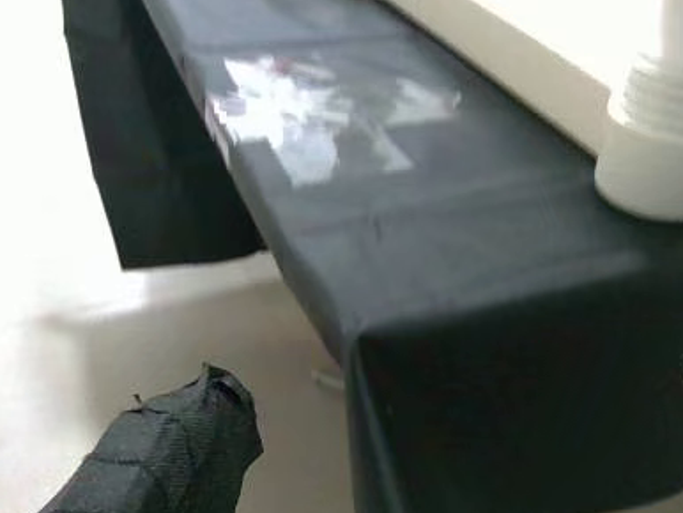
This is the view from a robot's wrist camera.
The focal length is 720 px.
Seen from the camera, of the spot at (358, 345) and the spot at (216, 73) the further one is the spot at (216, 73).
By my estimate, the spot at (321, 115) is 35 centimeters from the camera.
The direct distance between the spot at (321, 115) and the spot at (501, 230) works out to 12 centimeters.
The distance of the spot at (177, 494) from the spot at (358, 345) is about 14 centimeters.
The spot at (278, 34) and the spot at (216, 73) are 7 centimeters apart.
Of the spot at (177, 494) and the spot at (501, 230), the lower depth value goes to the spot at (177, 494).
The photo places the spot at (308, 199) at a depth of 28 centimeters.
